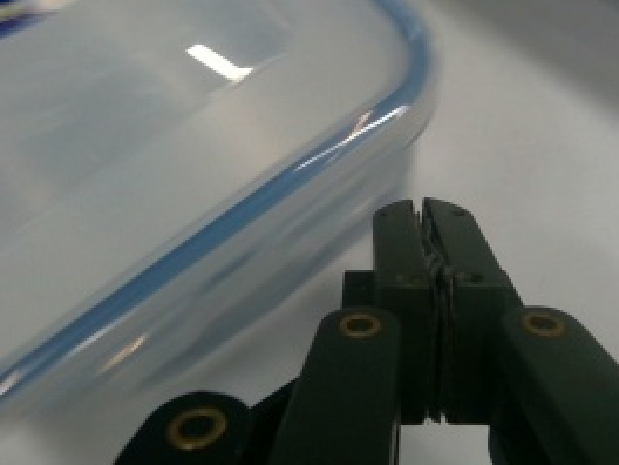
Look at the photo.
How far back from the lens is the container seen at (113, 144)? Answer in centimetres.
19.9 centimetres.

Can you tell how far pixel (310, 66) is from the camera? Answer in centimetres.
19.3 centimetres.

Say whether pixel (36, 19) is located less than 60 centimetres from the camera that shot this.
Yes.

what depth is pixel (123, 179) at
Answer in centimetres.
19.3 centimetres.

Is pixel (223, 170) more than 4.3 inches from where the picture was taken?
Yes.

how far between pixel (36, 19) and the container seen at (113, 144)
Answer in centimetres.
7.6 centimetres.

